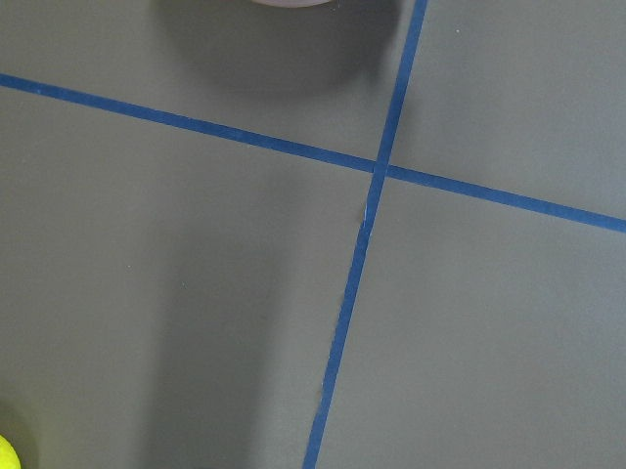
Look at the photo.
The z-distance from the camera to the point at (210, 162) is 371 millimeters.
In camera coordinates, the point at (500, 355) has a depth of 363 millimeters.
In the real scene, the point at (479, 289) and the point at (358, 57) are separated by 214 millimeters, point to point.
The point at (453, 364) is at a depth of 363 millimeters.
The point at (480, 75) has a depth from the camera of 372 millimeters.
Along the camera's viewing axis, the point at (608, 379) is 362 millimeters out.
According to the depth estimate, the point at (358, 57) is 373 millimeters from the camera.
